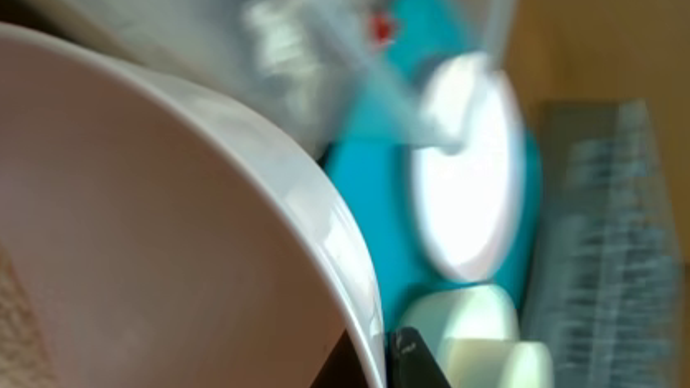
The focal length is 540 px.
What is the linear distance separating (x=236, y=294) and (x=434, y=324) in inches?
9.93

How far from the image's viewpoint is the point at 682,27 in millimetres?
590

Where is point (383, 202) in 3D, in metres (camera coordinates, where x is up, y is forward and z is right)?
(-0.005, 0.368, 0.027)

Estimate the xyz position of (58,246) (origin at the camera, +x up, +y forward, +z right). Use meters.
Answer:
(-0.013, 0.137, -0.070)

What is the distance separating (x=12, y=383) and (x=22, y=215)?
4.1cm

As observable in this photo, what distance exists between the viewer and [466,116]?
416 millimetres

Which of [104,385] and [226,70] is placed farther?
[226,70]

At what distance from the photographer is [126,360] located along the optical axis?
143mm

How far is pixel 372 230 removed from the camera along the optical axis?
1.173 feet

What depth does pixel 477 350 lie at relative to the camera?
0.347 meters

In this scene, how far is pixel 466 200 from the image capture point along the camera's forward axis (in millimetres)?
452

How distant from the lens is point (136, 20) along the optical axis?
0.220 m

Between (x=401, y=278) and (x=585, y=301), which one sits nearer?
(x=401, y=278)

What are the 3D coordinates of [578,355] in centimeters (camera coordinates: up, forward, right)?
(-14.8, 48.6, 21.4)

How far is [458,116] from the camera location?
15.98 inches

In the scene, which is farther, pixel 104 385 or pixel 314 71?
pixel 314 71

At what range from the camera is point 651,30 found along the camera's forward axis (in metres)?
0.607

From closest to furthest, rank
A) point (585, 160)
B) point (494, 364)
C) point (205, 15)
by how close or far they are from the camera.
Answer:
point (205, 15) → point (494, 364) → point (585, 160)

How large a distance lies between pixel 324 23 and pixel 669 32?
541 millimetres

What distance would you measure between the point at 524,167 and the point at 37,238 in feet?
1.608

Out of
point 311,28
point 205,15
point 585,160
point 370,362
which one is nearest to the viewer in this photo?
point 370,362

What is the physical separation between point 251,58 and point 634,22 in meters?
0.540
